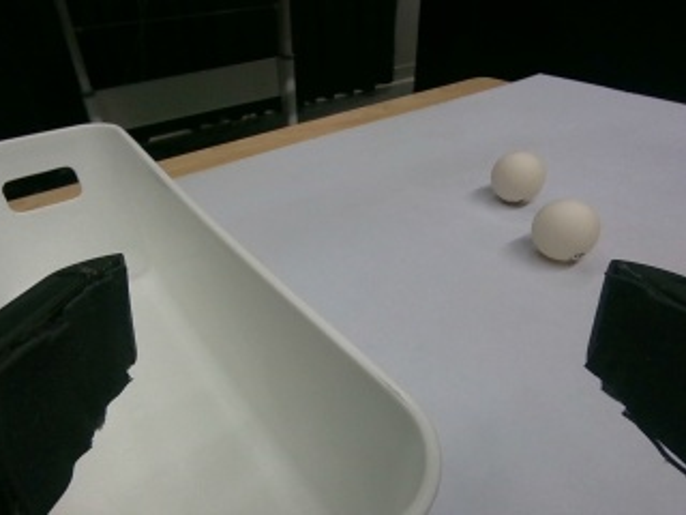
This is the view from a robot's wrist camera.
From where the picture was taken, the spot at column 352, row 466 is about 146mm away.
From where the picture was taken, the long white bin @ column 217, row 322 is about 212mm away.
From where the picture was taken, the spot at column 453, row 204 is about 380mm away.
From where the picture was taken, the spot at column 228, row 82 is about 1854mm away.
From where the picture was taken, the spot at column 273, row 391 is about 182mm away.
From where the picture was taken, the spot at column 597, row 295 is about 289mm away.
